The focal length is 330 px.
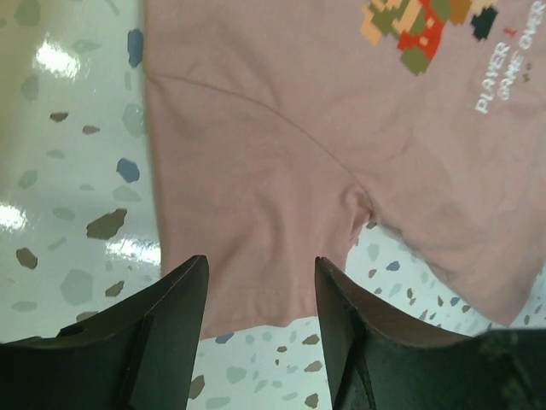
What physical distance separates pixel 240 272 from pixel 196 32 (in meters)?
0.17

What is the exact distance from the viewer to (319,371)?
1.057ft

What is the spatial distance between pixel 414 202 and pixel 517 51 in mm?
203

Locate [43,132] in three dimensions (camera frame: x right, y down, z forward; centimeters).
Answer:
(-13.1, -4.2, 18.2)

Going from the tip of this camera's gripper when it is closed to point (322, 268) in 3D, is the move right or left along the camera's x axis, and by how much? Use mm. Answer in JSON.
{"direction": "right", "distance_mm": 25}

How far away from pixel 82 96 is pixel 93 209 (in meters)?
0.07

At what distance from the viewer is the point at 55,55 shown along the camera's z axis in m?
0.18

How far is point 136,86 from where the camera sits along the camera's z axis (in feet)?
0.66

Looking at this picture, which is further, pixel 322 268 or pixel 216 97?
pixel 216 97

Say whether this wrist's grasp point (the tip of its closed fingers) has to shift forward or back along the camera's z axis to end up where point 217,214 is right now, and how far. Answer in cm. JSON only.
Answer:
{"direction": "forward", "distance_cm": 9.3}

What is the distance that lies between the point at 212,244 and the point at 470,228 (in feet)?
0.96

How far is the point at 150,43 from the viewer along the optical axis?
0.653 ft

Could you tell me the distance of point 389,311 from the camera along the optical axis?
0.283 ft

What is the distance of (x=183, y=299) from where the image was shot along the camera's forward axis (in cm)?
10.6

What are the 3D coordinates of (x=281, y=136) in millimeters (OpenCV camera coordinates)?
(2, -54, 253)

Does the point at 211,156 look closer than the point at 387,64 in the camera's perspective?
Yes

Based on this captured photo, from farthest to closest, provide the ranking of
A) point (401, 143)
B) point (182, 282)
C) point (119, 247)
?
point (401, 143)
point (119, 247)
point (182, 282)

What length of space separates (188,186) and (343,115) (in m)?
0.14

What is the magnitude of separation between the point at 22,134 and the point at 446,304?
0.44 m

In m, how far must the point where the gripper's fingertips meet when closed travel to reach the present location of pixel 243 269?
0.12

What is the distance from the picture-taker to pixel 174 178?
0.22 metres

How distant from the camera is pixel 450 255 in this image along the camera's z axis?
37.6cm

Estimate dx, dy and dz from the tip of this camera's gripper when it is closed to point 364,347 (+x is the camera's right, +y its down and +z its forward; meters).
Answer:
(0.026, 0.004, -0.081)

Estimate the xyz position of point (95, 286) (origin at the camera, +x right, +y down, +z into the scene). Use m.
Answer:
(-0.117, 0.050, 0.210)

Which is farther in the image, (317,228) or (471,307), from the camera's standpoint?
(471,307)

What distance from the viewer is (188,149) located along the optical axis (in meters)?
0.22

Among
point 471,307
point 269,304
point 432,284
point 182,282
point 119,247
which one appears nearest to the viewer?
point 182,282
